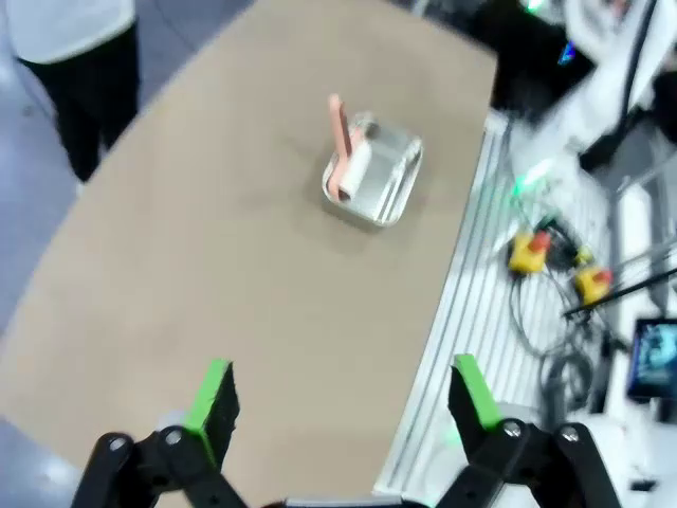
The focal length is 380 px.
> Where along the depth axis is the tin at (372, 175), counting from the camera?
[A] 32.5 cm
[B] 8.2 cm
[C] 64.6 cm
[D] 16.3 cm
C
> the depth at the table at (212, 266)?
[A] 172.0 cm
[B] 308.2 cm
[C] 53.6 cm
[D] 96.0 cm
C
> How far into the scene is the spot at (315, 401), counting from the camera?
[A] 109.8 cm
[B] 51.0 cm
B
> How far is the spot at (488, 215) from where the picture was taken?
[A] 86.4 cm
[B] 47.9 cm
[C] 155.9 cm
A
